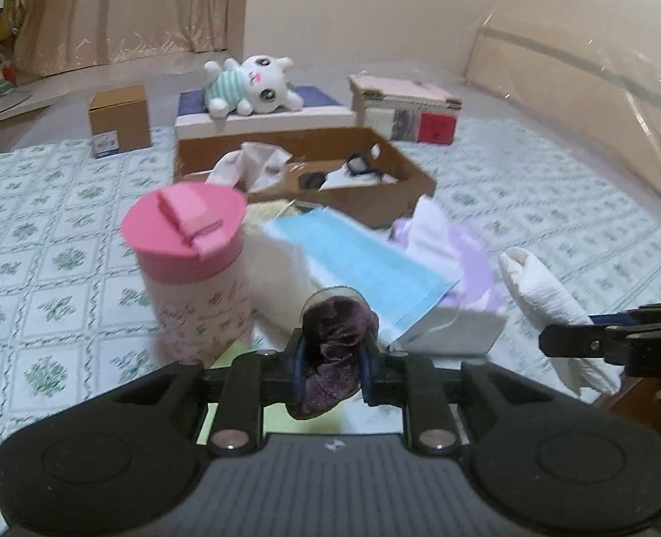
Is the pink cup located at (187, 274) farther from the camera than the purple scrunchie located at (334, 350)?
Yes.
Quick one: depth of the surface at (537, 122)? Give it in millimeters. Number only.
1164
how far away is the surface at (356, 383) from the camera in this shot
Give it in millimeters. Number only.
135
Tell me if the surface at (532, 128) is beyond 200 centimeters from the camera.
No.
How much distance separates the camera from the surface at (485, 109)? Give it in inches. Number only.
44.2
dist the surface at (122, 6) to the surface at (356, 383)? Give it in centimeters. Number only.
226.7
